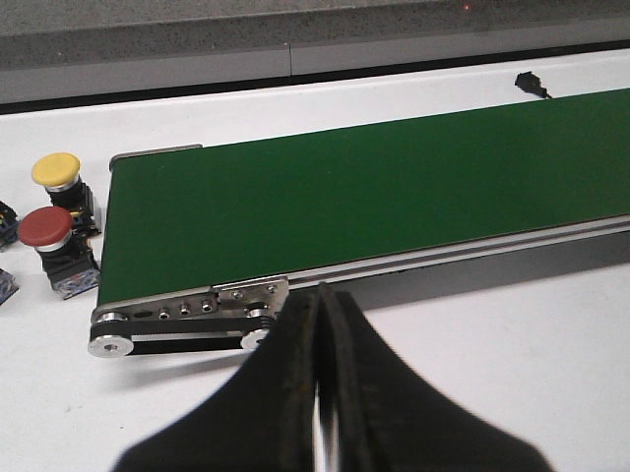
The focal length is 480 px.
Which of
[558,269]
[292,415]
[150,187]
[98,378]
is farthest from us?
[558,269]

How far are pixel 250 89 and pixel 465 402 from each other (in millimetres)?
440

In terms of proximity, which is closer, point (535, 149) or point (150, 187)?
point (150, 187)

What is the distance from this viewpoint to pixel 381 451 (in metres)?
0.06

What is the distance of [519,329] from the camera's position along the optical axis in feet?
1.27

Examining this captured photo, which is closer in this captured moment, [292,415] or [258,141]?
[292,415]

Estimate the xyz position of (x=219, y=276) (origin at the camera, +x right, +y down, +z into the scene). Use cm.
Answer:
(-6.8, 4.4, 33.8)

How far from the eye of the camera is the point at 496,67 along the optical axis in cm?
64.3

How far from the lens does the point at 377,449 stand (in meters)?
0.06

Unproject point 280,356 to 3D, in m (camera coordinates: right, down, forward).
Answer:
(-0.006, 0.025, 0.086)

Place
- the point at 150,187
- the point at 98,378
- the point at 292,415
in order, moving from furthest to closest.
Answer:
the point at 150,187 > the point at 98,378 > the point at 292,415

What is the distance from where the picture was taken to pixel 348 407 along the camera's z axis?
7.3cm

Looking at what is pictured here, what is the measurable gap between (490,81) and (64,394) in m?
0.57

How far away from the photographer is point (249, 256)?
0.35 metres

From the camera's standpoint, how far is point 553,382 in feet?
1.18

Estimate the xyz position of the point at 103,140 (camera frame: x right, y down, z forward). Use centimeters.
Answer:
(-23.8, -8.3, 54.6)

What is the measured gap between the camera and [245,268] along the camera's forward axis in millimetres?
342

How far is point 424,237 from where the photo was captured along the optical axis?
0.36 meters

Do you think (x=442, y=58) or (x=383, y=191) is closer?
(x=383, y=191)

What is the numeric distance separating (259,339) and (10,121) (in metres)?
0.44

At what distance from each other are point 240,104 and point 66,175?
0.24 m

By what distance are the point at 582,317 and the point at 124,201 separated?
14.97 inches

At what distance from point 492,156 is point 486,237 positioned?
94 mm
